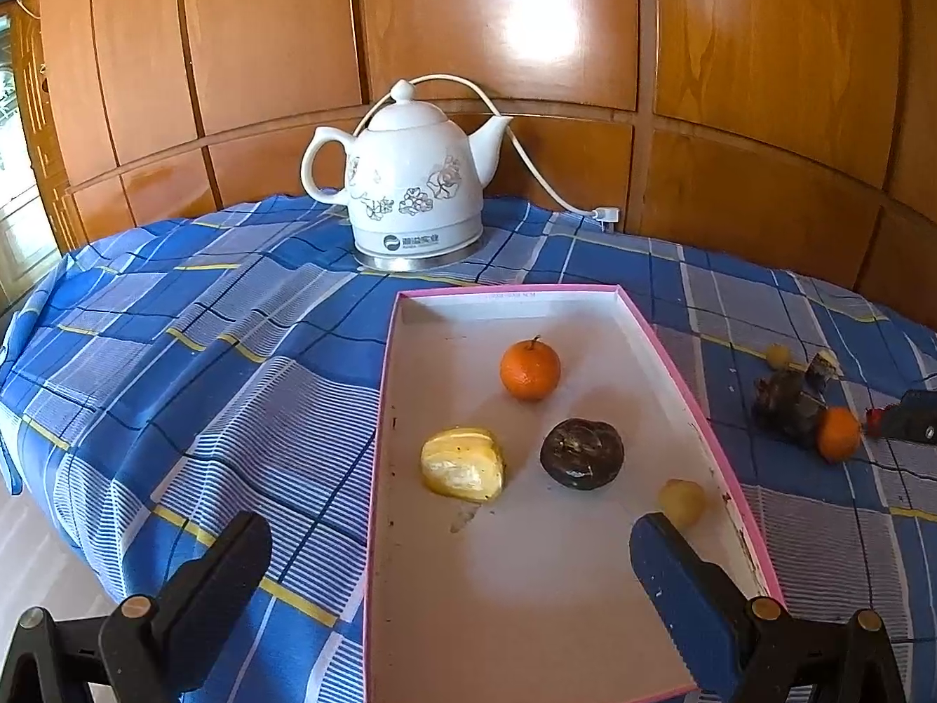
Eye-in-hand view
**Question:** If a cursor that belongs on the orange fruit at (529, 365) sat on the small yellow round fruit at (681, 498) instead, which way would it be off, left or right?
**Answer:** Right.

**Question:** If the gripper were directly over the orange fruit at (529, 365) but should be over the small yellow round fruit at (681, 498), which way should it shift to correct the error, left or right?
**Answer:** Right.

